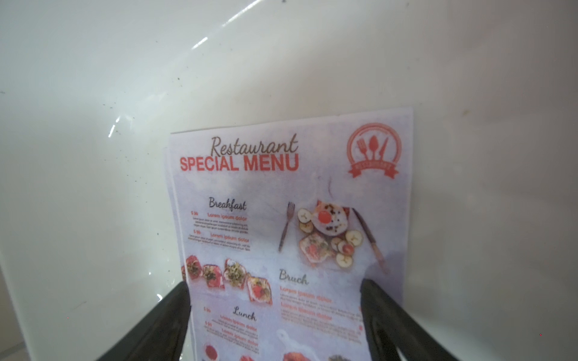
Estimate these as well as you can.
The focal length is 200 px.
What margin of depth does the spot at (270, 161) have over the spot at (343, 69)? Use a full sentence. In this image, the spot at (270, 161) is behind the spot at (343, 69) by roughly 2.2 centimetres.
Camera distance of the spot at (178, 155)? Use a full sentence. The range from the camera to the spot at (178, 155) is 13.3 centimetres.
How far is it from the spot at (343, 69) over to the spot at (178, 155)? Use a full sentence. A string stretched from the spot at (343, 69) to the spot at (178, 155) would measure 10.9 centimetres.
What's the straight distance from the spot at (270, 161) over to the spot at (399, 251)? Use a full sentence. A straight line from the spot at (270, 161) to the spot at (399, 251) would be 7.1 centimetres long.
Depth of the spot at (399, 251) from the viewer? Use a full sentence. Seen from the camera, the spot at (399, 251) lies at a depth of 8.7 centimetres.
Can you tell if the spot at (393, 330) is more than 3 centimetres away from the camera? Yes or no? yes
